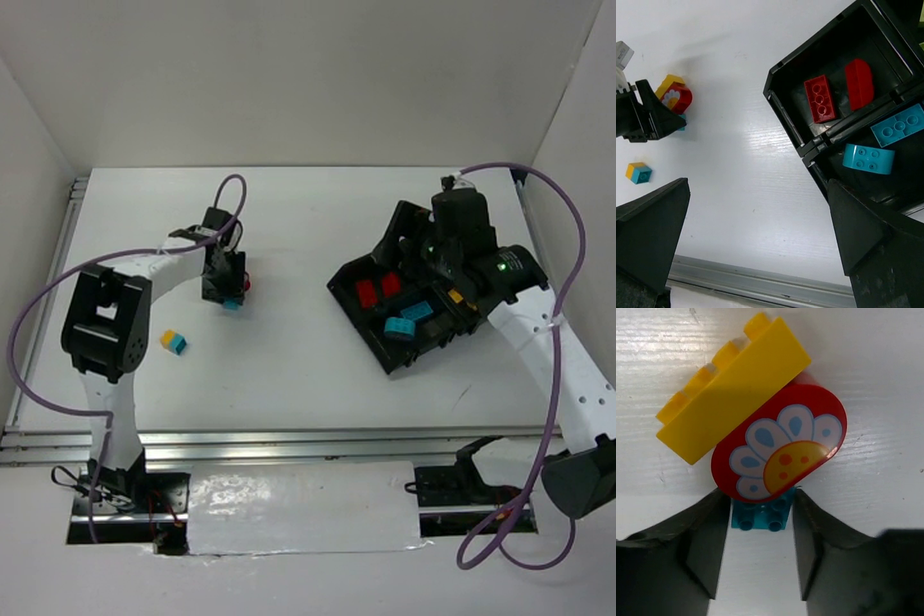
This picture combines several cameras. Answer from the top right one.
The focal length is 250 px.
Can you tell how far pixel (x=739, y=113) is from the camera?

44.9 centimetres

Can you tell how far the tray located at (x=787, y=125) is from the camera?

37.6 centimetres

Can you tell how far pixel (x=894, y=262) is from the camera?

7.1 centimetres

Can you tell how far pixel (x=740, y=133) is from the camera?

45.0 centimetres

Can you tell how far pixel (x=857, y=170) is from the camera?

36.9 centimetres

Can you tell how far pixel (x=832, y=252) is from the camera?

39.5 centimetres

